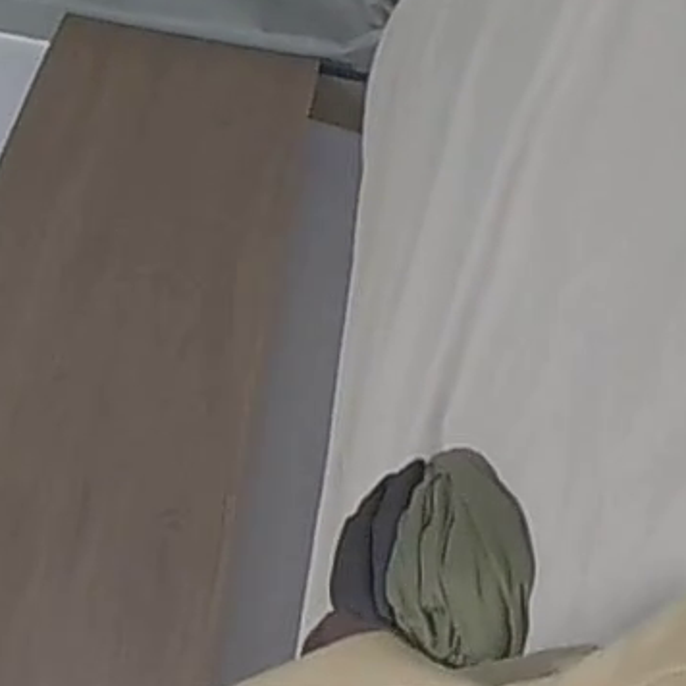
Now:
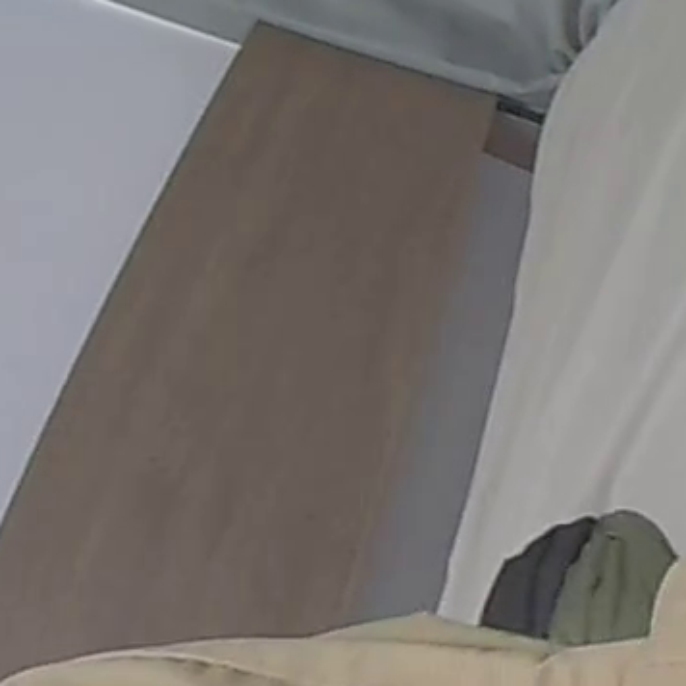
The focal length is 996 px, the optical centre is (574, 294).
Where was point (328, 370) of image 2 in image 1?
[173, 359]
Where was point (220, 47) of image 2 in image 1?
[30, 46]
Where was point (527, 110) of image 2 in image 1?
[349, 70]
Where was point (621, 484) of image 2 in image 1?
[450, 422]
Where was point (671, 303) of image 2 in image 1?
[480, 228]
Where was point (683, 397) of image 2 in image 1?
[496, 321]
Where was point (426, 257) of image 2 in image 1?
[262, 231]
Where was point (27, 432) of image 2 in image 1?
out of view
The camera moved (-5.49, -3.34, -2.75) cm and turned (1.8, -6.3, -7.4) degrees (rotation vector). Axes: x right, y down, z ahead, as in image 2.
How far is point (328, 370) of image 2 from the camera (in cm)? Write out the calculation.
Same point in image 1: (173, 359)
Lens distortion: too large to triangulate
Estimated depth ≈ 119.7 cm
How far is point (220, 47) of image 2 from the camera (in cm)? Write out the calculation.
Same point in image 1: (30, 46)
Lens distortion: too large to triangulate
Estimated depth ≈ 148.8 cm
